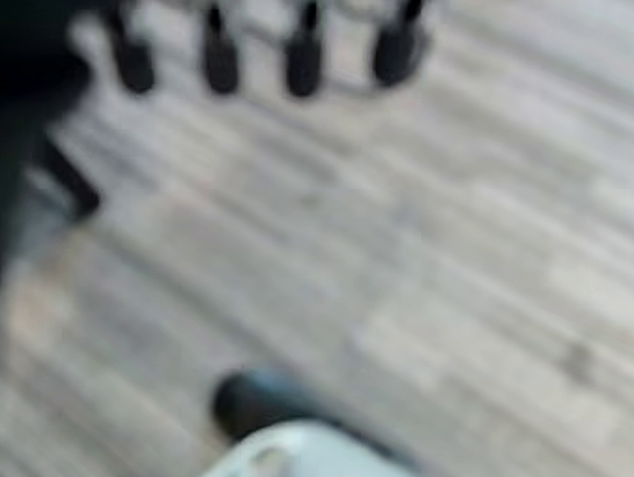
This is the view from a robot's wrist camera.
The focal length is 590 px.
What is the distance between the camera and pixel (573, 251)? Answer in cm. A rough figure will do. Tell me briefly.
Pixel (573, 251) sits about 61 cm away.

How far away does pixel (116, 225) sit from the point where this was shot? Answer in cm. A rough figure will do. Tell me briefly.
Close to 61 cm.

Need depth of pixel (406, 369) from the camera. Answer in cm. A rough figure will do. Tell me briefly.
Depth: 56 cm.

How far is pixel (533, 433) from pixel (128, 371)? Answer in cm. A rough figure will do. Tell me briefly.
About 37 cm, straight-line.

